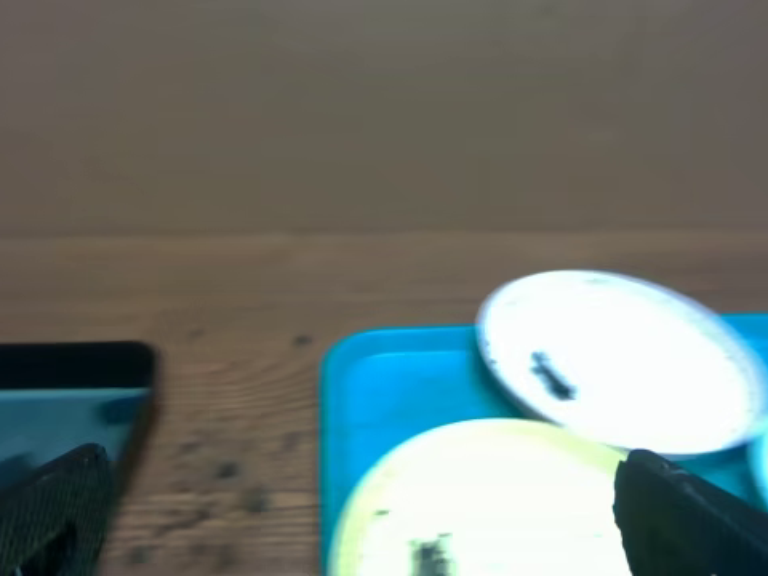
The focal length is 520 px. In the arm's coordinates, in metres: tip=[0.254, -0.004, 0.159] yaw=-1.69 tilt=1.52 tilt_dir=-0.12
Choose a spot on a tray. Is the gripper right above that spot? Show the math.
Tray: at (372, 384)
Where the gripper would land: below the image
Gap right in the image ≈ 0.010 m
Gap up in the image ≈ 0.227 m
Image right, in the arm's axes = (cos(yaw), sin(yaw)) = (cos(-1.69), sin(-1.69)) = (-0.119, -0.993)
Image up, in the arm's axes = (-sin(yaw), cos(yaw)) = (0.993, -0.119)
Move = gap right × image right + gap up × image up = 0.010 × (-0.119, -0.993) + 0.227 × (0.993, -0.119) = (0.224, -0.037) m
Goal = tip + move = (0.254, -0.004) + (0.224, -0.037) = (0.478, -0.041) m
Distance to move = √(0.224² + (-0.037)²) = 0.227 m
Lined up (within 0.02 m)? 0.227 ≥ 0.02, so no
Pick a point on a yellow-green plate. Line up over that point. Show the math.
Yellow-green plate: at (493, 490)
Where the gripper would land: below the image
Gap right in the image ≈ 0.078 m
Gap up in the image ≈ 0.134 m
Image right, in the arm's axes = (cos(yaw), sin(yaw)) = (cos(-1.69), sin(-1.69)) = (-0.119, -0.993)
Image up, in the arm's axes = (-sin(yaw), cos(yaw)) = (0.993, -0.119)
Move = gap right × image right + gap up × image up = 0.078 × (-0.119, -0.993) + 0.134 × (0.993, -0.119) = (0.124, -0.093) m
Goal = tip + move = (0.254, -0.004) + (0.124, -0.093) = (0.378, -0.097) m
Distance to move = √(0.124² + (-0.093)²) = 0.155 m
Lined up to begin with (within 0.02 m)? 0.155 ≥ 0.02, so no
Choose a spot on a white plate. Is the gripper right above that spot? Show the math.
White plate: at (620, 360)
Where the gripper would land: below the image
Gap right in the image ≈ 0.193 m
Gap up in the image ≈ 0.242 m
Image right, in the arm's axes = (cos(yaw), sin(yaw)) = (cos(-1.69), sin(-1.69)) = (-0.119, -0.993)
Image up, in the arm's axes = (-sin(yaw), cos(yaw)) = (0.993, -0.119)
Move = gap right × image right + gap up × image up = 0.193 × (-0.119, -0.993) + 0.242 × (0.993, -0.119) = (0.217, -0.220) m
Goal = tip + move = (0.254, -0.004) + (0.217, -0.220) = (0.471, -0.224) m
Distance to move = √(0.217² + (-0.220)²) = 0.309 m
Lined up (within 0.02 m)? 0.309 ≥ 0.02, so no
